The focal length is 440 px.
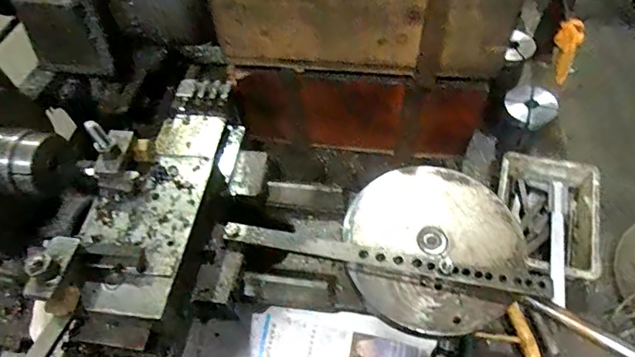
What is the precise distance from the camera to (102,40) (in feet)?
2.16

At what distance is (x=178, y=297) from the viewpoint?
45.2 centimetres

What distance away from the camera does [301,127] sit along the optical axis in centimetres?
74.6

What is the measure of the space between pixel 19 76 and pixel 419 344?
29.02 inches

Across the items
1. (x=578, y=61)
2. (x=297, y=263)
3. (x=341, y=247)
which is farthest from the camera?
(x=578, y=61)

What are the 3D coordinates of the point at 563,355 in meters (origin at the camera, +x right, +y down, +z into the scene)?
(0.295, 0.212, 0.528)

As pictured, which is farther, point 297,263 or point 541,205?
point 541,205

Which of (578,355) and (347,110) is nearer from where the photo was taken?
(578,355)

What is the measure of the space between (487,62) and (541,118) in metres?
0.15

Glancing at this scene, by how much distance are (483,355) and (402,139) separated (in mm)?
316

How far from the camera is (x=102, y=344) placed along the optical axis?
0.42 m

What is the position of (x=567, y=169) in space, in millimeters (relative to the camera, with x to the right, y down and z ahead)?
(357, -13, 631)

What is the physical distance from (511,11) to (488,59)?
63 mm

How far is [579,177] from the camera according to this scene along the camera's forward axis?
2.059 feet

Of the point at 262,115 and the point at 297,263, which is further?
the point at 262,115

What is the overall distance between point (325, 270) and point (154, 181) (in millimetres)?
211

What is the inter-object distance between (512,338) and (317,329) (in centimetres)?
23.3

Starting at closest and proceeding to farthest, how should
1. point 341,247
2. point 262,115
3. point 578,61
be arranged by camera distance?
point 341,247
point 262,115
point 578,61

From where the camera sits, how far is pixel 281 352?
1.739 ft

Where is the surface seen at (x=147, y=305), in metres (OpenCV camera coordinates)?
(-0.150, 0.113, 0.390)

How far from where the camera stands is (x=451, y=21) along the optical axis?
49.3cm

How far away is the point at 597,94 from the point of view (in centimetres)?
171.3

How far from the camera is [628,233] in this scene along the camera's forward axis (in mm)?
1347
